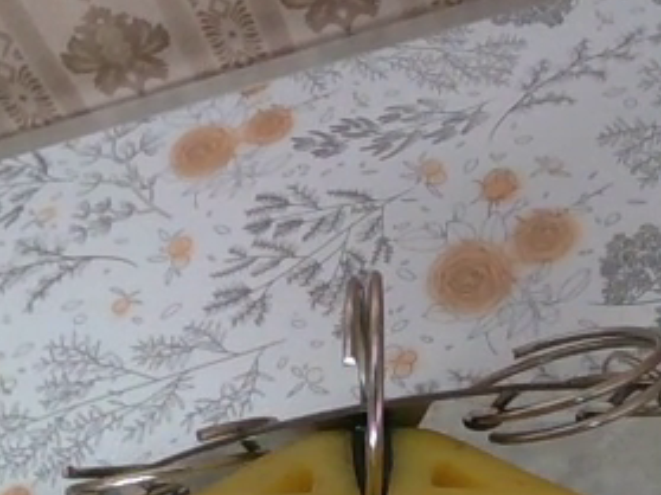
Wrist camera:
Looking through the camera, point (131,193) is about 0.532m away.
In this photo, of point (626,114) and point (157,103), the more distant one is point (157,103).
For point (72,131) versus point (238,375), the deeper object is point (72,131).
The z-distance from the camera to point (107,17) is 0.552m.
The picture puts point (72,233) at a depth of 0.526m.
